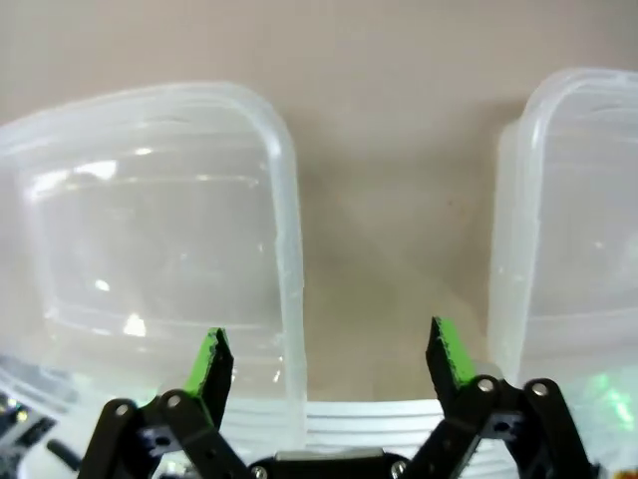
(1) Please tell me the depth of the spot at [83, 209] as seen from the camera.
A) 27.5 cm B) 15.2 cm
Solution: A
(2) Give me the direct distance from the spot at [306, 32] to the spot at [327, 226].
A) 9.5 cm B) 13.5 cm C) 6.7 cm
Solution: B
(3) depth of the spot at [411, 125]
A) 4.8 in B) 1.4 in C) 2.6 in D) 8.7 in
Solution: D
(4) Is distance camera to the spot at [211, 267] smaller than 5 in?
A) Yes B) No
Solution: B
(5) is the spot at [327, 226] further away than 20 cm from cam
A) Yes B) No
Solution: A
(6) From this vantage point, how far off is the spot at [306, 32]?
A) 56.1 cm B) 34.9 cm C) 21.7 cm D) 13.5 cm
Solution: C
